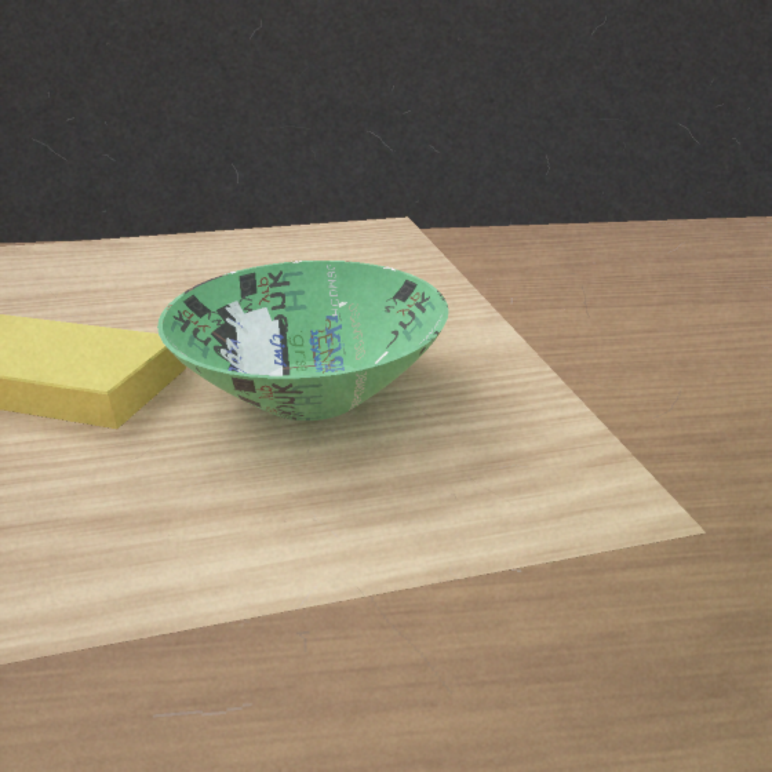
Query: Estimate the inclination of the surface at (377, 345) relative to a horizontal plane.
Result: 45 deg.
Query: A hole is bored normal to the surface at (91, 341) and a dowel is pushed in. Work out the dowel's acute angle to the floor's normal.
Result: 0 deg.
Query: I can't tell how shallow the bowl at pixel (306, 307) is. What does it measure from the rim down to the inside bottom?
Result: 3.6 cm.
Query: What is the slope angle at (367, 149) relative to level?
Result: 90 deg.
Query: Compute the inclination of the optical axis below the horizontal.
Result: 31 deg.
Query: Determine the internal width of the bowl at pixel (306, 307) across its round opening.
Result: 10.7 cm.
